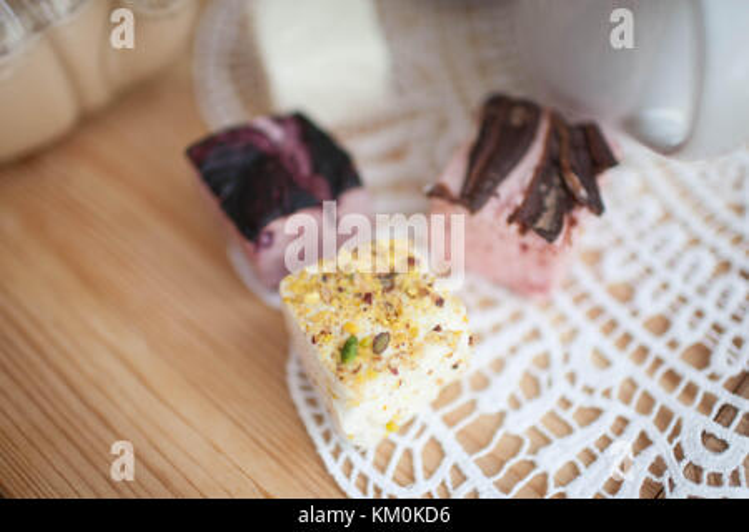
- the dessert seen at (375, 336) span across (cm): 3.6
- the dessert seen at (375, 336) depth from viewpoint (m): 0.202
